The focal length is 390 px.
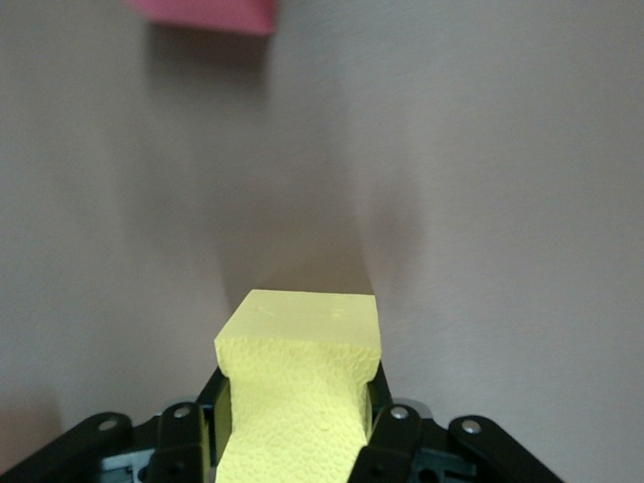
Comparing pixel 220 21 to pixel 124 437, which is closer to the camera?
pixel 124 437

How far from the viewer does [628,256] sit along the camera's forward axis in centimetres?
17.8

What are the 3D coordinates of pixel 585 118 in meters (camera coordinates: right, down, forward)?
(0.115, -0.057, 0.171)

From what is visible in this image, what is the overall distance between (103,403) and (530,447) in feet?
0.75

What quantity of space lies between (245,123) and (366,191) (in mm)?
66

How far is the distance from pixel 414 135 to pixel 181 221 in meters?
0.12

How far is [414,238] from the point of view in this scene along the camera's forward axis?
18.6cm

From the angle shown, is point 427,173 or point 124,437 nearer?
point 124,437

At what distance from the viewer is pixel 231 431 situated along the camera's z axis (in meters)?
0.14

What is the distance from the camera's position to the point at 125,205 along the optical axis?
195 millimetres

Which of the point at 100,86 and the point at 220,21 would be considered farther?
the point at 100,86

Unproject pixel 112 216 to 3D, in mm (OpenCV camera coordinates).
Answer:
(-108, -15, 197)

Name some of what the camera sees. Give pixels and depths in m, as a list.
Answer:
- yellow cube (300, 386): 0.134 m

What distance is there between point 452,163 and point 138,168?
15.1 centimetres

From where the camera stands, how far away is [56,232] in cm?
20.1

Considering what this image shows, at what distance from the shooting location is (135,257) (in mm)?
199

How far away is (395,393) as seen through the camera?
199 millimetres

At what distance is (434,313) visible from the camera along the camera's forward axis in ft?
0.62
